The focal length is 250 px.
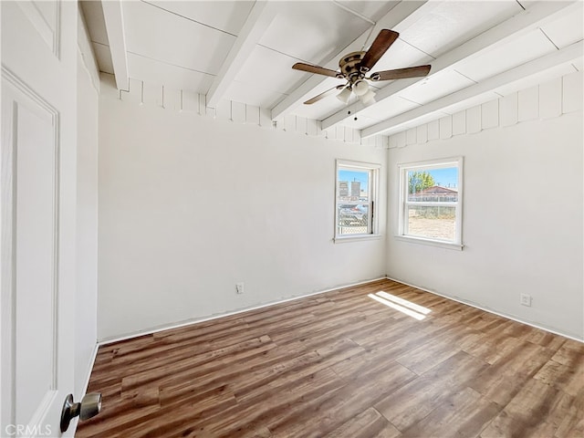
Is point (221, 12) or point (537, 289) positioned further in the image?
point (537, 289)

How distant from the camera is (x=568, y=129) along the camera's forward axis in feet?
8.66

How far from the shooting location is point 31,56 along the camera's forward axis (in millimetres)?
469

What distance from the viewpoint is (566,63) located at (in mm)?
2227

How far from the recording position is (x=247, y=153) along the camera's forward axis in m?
3.22

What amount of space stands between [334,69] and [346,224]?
2.56 metres

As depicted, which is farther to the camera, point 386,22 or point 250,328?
point 250,328

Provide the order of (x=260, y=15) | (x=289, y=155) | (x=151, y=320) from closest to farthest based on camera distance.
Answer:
(x=260, y=15), (x=151, y=320), (x=289, y=155)

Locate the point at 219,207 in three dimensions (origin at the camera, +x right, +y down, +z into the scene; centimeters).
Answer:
(-88, -14, 307)

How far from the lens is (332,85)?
8.65ft

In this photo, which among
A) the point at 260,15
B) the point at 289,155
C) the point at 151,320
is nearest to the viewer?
the point at 260,15

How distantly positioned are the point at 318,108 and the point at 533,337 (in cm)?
356

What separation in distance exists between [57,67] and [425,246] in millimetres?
4449

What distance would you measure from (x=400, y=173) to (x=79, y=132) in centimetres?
429

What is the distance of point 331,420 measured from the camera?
167cm

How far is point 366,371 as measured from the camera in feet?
6.99

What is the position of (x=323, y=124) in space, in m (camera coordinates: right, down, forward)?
(0.47, -1.42, 3.79)

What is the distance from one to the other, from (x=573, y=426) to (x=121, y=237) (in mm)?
3819

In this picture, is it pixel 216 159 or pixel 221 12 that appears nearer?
pixel 221 12

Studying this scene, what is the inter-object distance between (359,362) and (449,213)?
270 cm

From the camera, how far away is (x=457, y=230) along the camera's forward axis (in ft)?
11.9

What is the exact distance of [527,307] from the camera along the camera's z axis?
9.71 ft

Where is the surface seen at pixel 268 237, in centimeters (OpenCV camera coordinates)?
(-32, 25, 343)
